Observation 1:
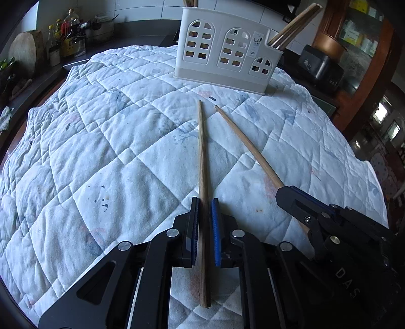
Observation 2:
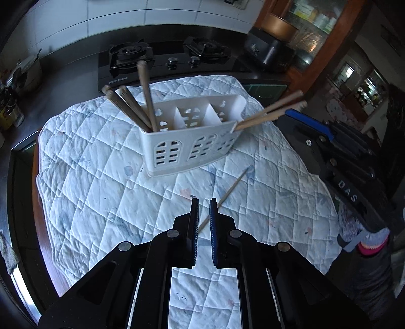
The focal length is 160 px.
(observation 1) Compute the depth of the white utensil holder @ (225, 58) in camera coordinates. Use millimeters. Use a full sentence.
In camera coordinates, the white utensil holder @ (225, 58) has a depth of 228mm.

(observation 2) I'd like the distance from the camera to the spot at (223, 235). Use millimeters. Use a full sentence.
The spot at (223, 235) lies at roughly 83mm from the camera.

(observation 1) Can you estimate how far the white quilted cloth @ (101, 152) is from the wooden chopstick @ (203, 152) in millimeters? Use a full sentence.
The distance from the wooden chopstick @ (203, 152) to the white quilted cloth @ (101, 152) is 107mm.

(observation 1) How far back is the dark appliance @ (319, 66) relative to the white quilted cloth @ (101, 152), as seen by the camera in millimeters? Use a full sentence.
The dark appliance @ (319, 66) sits deeper in the scene than the white quilted cloth @ (101, 152), by 466mm.

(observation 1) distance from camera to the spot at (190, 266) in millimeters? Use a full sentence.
The spot at (190, 266) has a depth from the camera of 67mm.

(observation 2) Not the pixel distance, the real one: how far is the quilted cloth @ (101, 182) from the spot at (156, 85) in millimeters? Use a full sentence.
Measured point to point, the quilted cloth @ (101, 182) and the spot at (156, 85) are 346mm apart.

